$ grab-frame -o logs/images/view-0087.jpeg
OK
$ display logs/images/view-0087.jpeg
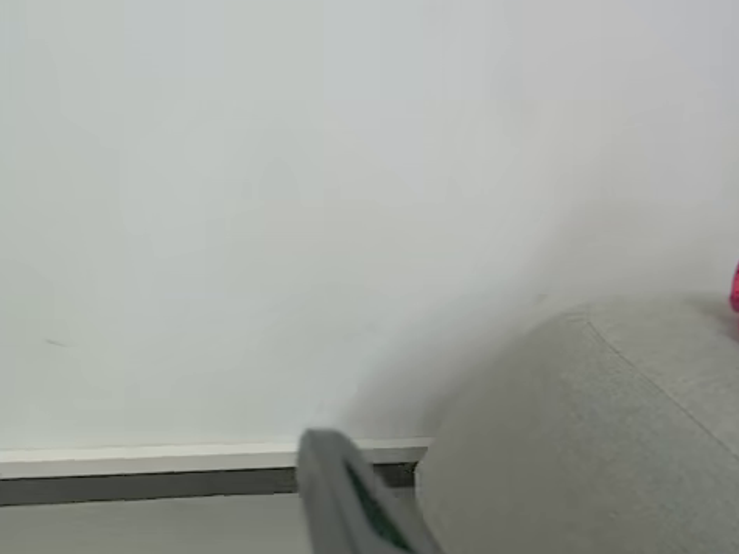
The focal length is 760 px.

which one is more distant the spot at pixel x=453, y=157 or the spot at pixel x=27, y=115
spot at pixel x=453, y=157
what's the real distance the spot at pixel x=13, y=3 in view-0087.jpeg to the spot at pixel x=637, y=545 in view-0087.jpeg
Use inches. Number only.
20.8
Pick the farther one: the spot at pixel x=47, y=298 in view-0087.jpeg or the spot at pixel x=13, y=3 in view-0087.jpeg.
spot at pixel x=47, y=298 in view-0087.jpeg
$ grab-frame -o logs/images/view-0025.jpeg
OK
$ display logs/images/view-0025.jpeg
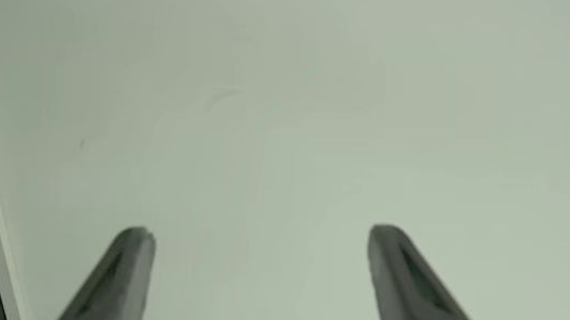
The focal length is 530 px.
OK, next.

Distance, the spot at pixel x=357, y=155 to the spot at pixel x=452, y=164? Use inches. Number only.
4.2
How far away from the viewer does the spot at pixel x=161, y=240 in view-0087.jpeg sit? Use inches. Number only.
23.5
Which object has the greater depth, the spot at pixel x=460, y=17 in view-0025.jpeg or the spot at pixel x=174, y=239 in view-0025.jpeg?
spot at pixel x=174, y=239 in view-0025.jpeg
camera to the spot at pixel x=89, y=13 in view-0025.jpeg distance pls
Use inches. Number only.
22.6
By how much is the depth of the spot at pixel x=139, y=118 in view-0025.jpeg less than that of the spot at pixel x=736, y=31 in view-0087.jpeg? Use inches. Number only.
5.5
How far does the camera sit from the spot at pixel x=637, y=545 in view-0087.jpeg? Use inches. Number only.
21.5
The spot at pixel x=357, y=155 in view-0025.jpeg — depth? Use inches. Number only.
24.4
